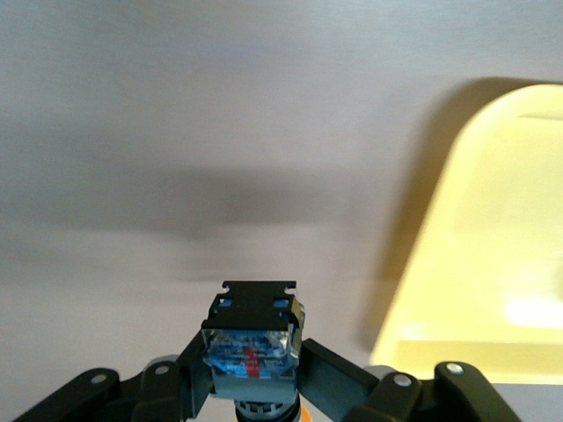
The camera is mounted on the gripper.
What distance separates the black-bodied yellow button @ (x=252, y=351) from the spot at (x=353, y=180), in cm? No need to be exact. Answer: 14 cm
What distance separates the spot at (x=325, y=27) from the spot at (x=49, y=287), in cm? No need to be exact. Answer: 28 cm
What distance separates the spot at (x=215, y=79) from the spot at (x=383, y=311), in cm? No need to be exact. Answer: 23 cm
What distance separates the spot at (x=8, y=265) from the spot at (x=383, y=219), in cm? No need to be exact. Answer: 28 cm
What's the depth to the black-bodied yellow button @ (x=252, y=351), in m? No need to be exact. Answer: 0.12 m
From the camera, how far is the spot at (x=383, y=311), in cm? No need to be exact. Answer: 30 cm
